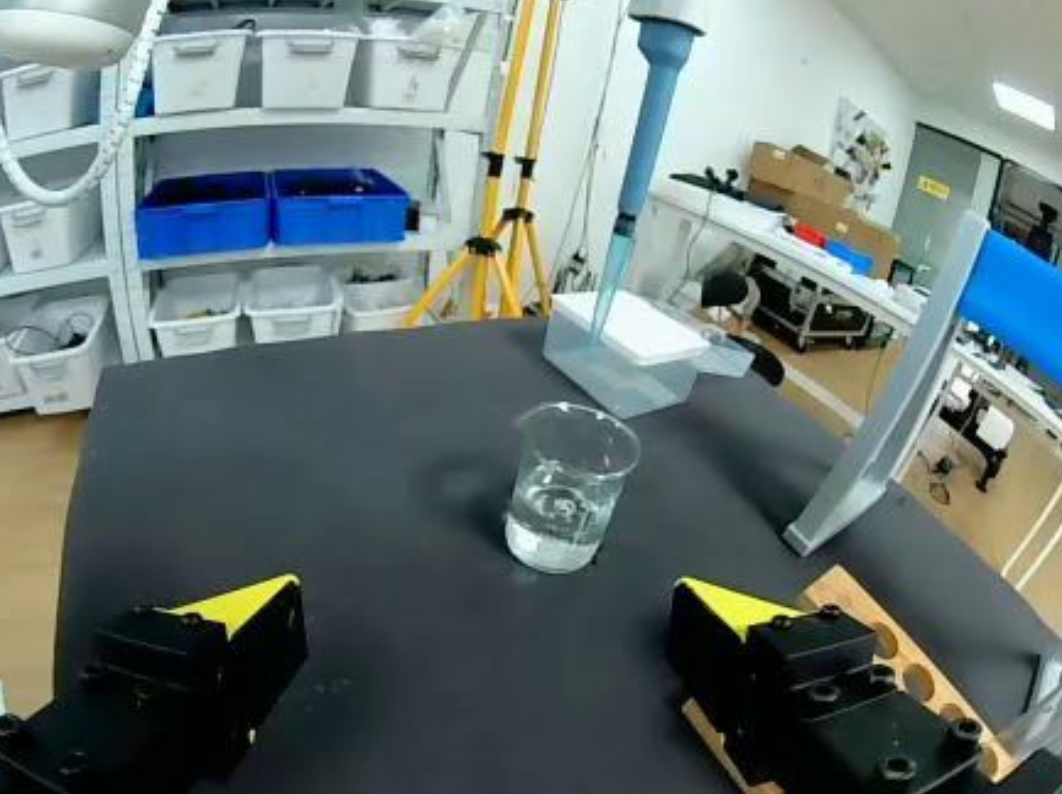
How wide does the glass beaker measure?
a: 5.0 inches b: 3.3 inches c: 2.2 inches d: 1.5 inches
c
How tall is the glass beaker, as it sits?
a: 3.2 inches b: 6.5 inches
a
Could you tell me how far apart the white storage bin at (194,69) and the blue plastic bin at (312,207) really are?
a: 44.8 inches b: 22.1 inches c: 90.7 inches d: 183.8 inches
b
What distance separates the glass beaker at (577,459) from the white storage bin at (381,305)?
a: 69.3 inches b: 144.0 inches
a
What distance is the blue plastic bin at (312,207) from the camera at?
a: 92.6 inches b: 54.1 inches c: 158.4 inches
b
